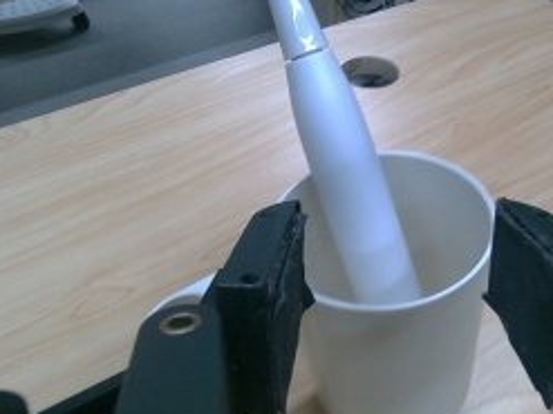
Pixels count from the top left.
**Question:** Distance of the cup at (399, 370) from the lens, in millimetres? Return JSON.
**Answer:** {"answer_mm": 164}

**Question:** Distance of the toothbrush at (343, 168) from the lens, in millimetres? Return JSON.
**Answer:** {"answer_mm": 168}

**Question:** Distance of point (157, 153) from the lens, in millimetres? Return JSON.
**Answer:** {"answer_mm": 349}

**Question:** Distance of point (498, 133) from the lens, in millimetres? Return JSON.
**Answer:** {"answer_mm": 336}

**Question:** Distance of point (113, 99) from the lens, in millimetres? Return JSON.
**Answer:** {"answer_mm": 399}

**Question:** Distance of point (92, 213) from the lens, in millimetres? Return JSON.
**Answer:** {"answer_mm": 313}

